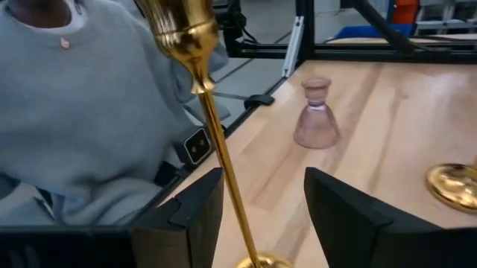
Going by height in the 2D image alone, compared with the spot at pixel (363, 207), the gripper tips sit higher.
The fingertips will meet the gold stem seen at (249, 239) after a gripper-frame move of 4 mm left, 74 mm down and 38 mm forward.
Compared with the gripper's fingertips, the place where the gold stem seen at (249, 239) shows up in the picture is lower.
